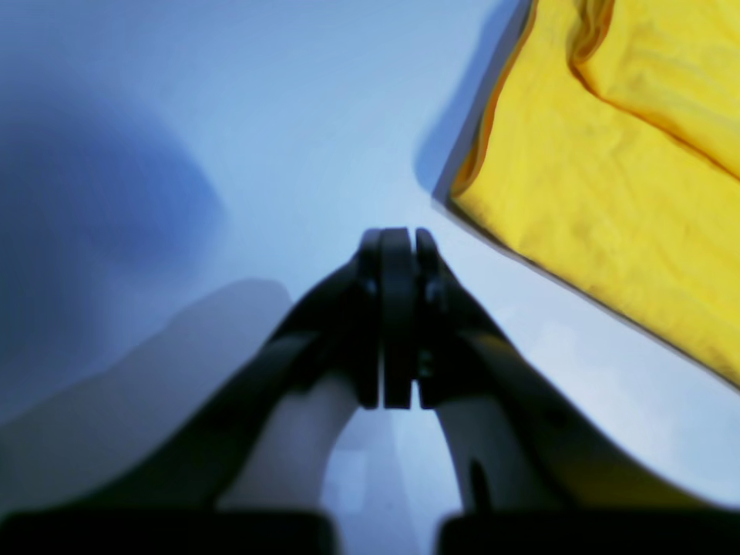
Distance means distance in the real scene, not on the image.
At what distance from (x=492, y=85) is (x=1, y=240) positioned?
0.201 m

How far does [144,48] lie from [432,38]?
4.62 inches

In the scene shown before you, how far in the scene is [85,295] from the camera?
0.489 ft

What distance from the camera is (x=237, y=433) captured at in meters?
0.060

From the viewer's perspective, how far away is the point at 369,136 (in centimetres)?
17.6

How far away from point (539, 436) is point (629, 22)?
242 millimetres

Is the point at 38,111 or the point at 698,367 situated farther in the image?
the point at 698,367

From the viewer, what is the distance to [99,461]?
0.144 meters

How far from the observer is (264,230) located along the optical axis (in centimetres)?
16.3

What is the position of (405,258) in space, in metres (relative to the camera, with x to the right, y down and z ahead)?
(0.009, -0.004, 0.099)

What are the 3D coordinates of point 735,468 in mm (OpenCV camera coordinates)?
(196, 103, 210)

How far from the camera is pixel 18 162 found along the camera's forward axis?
150 millimetres

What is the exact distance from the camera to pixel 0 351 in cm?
14.2

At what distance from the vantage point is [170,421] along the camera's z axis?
150 mm

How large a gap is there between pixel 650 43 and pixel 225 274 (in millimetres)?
242

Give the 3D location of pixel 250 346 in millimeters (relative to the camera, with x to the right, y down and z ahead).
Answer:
(-44, 26, 157)

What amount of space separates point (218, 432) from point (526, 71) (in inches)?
7.80

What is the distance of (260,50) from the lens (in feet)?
0.560

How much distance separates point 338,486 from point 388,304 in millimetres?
106

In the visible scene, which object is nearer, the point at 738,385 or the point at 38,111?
the point at 38,111
